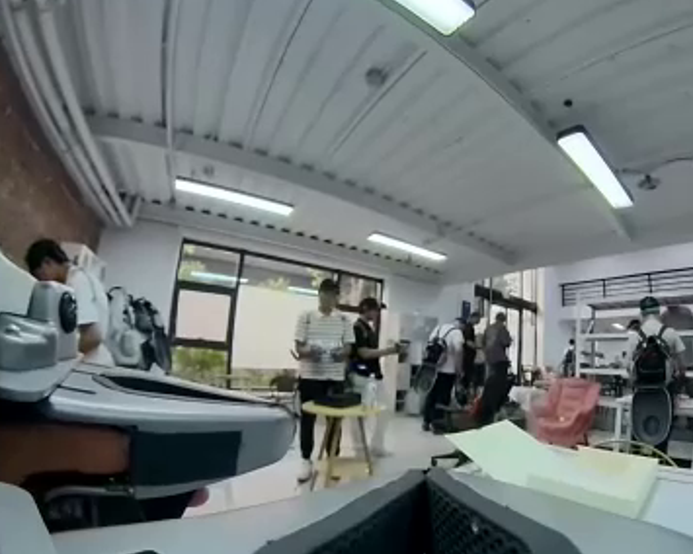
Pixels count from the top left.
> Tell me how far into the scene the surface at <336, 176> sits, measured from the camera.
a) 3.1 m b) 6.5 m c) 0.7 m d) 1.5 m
a
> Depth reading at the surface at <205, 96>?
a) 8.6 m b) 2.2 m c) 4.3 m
b
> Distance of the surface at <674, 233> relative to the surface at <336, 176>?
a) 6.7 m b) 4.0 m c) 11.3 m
b
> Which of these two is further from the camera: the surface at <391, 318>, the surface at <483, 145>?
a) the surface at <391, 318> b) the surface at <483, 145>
a
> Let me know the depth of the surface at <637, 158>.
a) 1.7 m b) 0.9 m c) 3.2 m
a
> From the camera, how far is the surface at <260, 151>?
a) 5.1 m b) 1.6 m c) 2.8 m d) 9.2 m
c
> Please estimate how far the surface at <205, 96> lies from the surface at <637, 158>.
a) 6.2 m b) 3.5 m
b
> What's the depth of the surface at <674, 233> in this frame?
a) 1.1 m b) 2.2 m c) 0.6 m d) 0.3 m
b
